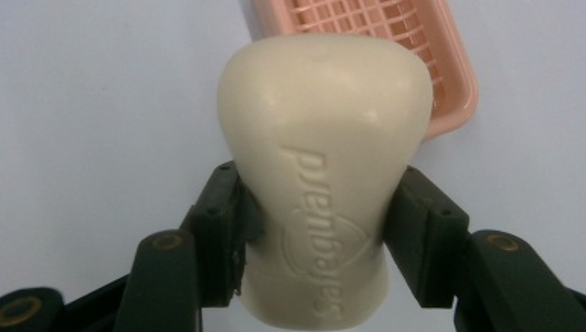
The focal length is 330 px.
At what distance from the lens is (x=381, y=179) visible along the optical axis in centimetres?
8.2

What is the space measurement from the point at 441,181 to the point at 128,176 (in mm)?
174

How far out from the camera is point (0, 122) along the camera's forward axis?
0.164 metres

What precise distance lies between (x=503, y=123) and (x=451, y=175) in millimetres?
46

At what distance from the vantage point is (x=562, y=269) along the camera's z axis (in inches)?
7.88

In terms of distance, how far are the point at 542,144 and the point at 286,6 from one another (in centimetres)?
17.2

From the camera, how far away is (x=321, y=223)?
83 millimetres

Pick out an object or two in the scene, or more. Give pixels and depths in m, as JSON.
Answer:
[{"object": "smooth cream soap bar", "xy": [321, 199], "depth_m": 0.080}, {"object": "pink gridded plastic tray", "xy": [447, 70], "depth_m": 0.166}]

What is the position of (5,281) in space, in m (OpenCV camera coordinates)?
(-0.147, 0.059, 0.163)

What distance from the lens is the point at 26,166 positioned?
16.5 cm

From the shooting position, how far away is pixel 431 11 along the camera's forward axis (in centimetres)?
16.7

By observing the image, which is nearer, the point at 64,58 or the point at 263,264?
the point at 263,264

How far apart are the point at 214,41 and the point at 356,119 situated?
0.440 feet

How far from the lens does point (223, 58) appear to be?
0.590 ft

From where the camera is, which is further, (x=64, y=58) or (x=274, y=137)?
(x=64, y=58)

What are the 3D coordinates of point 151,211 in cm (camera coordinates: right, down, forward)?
(-7.5, 2.4, 17.2)

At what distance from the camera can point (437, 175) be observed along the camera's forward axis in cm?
19.3
